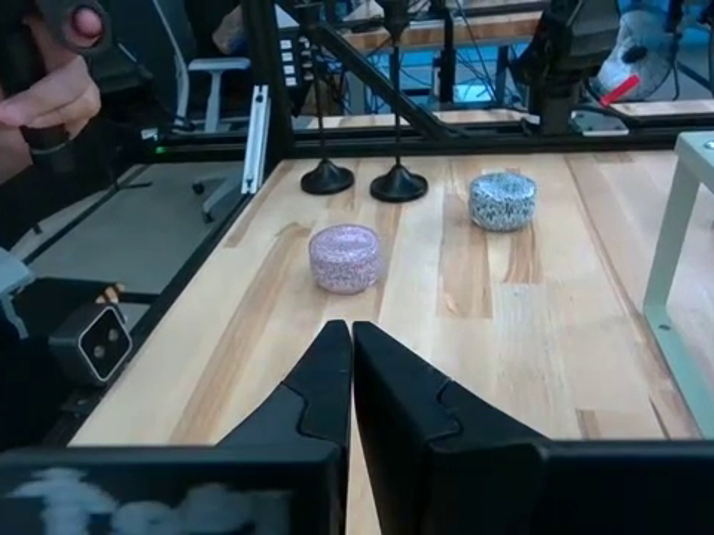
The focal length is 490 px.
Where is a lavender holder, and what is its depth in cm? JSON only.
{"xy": [347, 244], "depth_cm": 41.3}
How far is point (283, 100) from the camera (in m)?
0.667
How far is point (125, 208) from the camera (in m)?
2.715
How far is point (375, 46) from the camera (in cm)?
163.5
